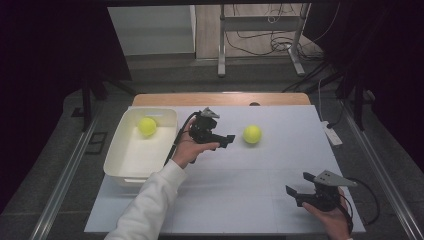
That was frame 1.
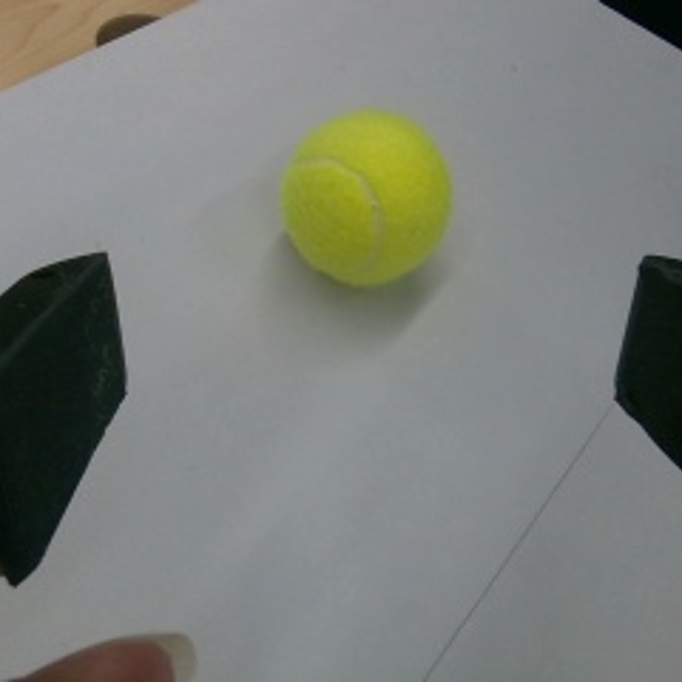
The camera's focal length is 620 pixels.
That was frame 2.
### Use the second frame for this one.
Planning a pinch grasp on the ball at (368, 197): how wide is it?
The width across the ball at (368, 197) works out to 6.3 cm.

